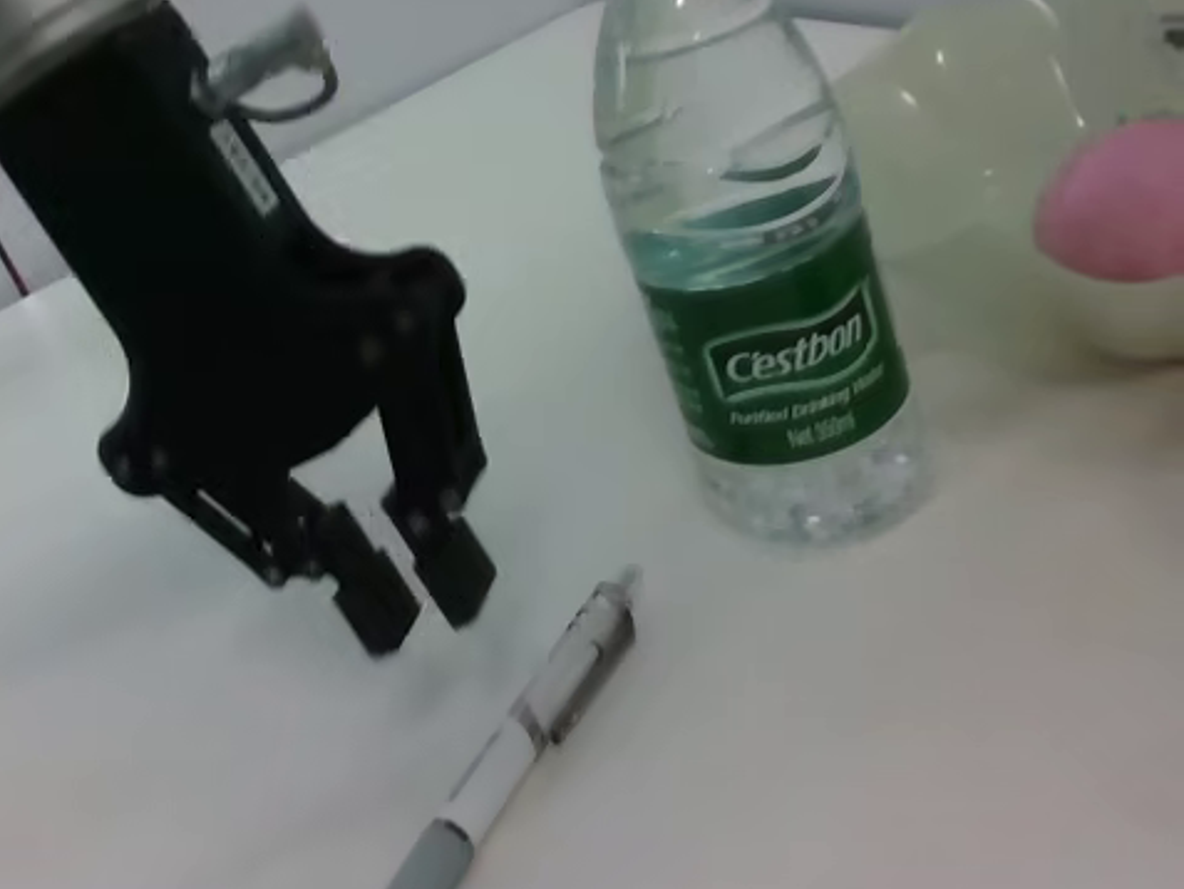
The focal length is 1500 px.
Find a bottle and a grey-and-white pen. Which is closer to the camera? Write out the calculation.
Bottle: pixel (728, 170), depth ~ 34.6 cm
Grey-and-white pen: pixel (596, 641), depth ~ 38.6 cm
Compare the depths: 34.6 < 38.6
Closer: bottle
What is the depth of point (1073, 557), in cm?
35.5
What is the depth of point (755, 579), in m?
0.390
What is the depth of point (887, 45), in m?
0.530
